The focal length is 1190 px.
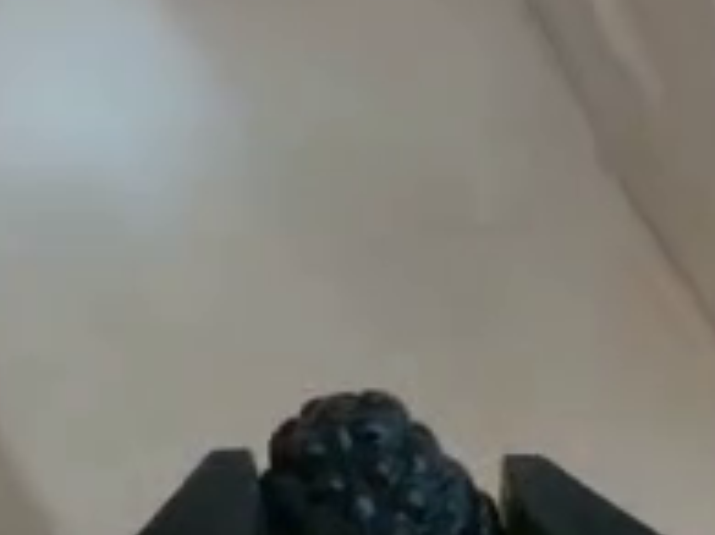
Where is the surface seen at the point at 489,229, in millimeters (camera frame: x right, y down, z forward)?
(16, -5, 149)

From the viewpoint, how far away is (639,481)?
156mm

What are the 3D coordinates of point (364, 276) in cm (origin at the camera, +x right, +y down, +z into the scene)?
(0.1, 0.1, 14.9)

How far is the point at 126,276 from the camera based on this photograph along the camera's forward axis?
14.8cm

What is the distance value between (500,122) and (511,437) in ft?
0.13

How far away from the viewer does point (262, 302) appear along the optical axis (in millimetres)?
149

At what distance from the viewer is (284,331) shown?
0.15 m

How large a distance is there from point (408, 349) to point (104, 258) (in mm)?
40

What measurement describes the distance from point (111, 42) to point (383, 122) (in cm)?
3.4

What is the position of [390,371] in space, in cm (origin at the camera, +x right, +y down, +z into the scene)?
(0.4, 1.3, 15.2)

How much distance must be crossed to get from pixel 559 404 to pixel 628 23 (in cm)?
4.8

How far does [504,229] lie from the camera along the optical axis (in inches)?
5.87

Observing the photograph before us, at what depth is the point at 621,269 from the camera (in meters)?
0.15

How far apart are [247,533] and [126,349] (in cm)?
6.8

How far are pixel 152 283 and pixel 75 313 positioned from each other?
0.034 ft

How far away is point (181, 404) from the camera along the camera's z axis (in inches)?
5.96

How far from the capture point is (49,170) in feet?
0.48

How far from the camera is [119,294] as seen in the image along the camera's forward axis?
0.15 metres
